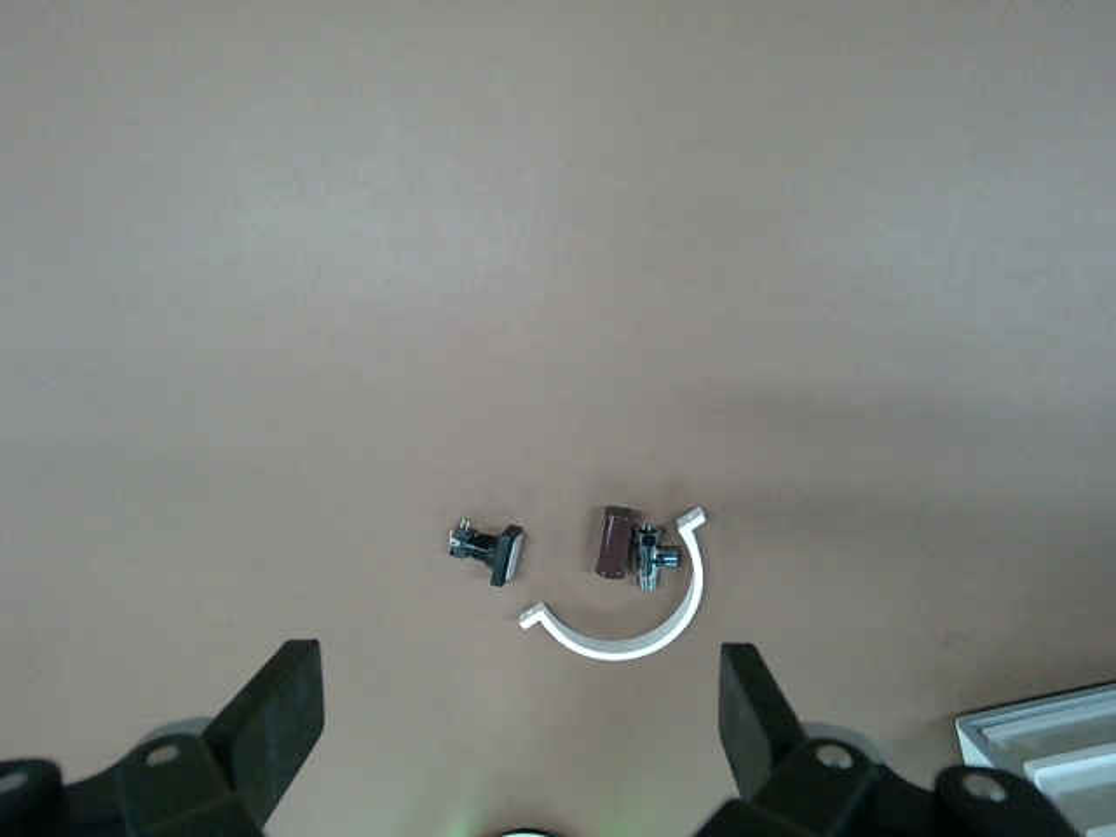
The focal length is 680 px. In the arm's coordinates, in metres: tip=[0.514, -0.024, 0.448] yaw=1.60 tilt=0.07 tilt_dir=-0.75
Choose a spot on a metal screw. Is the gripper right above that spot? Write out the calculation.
Metal screw: at (982, 785)
Going straight down, the gripper lands at: (578, 424)
Error right in the picture ≈ 0.075 m
Error up in the picture ≈ 0.019 m, ignoring height (the point only appears below the landing spot because of the viewpoint)
Picture right, in the arm's axes = (cos(yaw), sin(yaw)) = (cos(1.60), sin(1.60)) = (-0.029, 1.000)
Picture up, in the arm's axes = (-sin(yaw), cos(yaw)) = (-1.000, -0.029)
Move = error right × picture right + error up × picture up = 0.075 × (-0.029, 1.000) + 0.019 × (-1.000, -0.029) = (-0.021, 0.074) m
Target = tip + move = (0.514, -0.024) + (-0.021, 0.074) = (0.493, 0.050) m
Distance to move = √((-0.021)² + 0.074²) = 0.077 m
Lined up (within 0.02 m)? 0.077 ≥ 0.02, so no
